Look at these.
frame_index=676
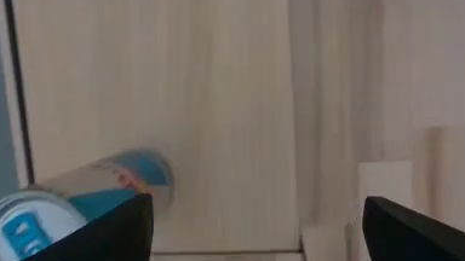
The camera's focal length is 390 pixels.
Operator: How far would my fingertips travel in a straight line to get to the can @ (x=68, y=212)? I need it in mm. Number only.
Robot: 86
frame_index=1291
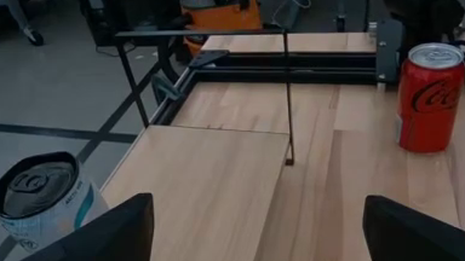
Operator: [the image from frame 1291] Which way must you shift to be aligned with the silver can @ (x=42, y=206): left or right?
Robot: left
